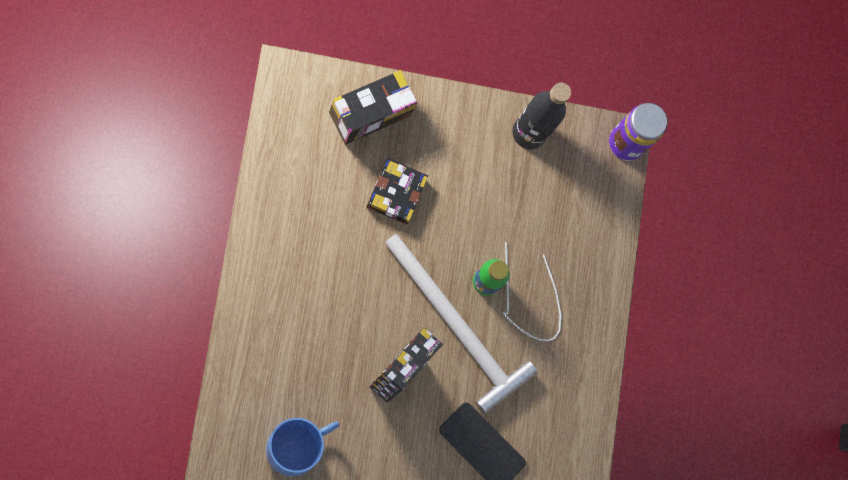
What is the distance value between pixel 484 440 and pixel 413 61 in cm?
130.7

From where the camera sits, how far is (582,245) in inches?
108.98

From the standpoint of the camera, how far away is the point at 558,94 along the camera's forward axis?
2.571 metres

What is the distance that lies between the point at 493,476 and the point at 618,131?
607mm

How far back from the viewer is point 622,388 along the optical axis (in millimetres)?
3658

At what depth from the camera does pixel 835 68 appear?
3.903 m

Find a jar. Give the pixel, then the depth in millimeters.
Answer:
[638,131], 2675 millimeters

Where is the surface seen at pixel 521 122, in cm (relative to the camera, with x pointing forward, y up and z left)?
(272.1, 19.4, -16.1)

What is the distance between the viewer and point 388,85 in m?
2.693

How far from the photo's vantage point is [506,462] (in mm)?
2662

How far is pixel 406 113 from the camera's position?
2.732m

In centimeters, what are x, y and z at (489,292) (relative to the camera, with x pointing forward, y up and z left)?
(269.4, -8.6, -10.7)

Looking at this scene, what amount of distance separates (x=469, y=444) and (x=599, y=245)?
1.330ft

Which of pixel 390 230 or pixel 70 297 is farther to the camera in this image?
pixel 70 297

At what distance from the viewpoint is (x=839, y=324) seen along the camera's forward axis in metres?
3.769

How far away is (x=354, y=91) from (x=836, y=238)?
157.1cm

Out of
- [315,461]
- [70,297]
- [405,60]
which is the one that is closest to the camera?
[315,461]

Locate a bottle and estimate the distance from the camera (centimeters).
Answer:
(541, 117), 264.1 centimeters

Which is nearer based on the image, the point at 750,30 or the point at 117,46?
the point at 117,46
